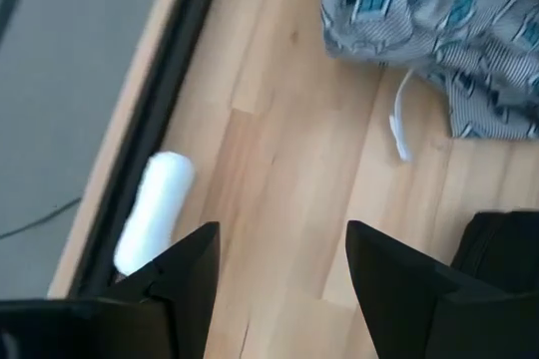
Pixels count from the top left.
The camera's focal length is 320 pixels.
<question>Seen from the wrist camera, is moving the patterned cloth at x=484, y=46 toward the white roll a move to the right or to the left?</question>
<answer>left</answer>
<question>in the photo, does the patterned cloth at x=484, y=46 have to go down or up to get to the white roll?</question>
<answer>down</answer>
